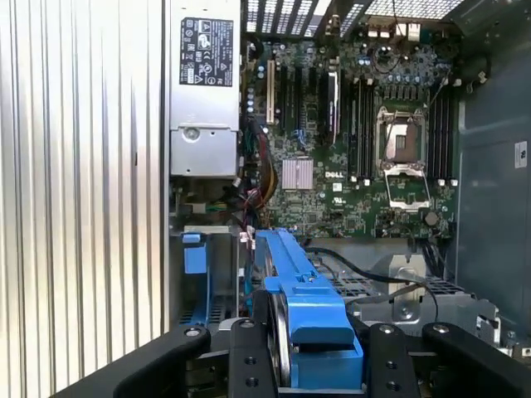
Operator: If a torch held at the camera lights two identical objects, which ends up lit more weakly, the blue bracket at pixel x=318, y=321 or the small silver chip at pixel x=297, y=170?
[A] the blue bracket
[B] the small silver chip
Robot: B
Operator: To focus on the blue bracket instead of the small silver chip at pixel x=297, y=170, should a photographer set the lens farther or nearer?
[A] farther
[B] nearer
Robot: B
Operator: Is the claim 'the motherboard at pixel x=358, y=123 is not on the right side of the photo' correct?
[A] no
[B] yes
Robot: A
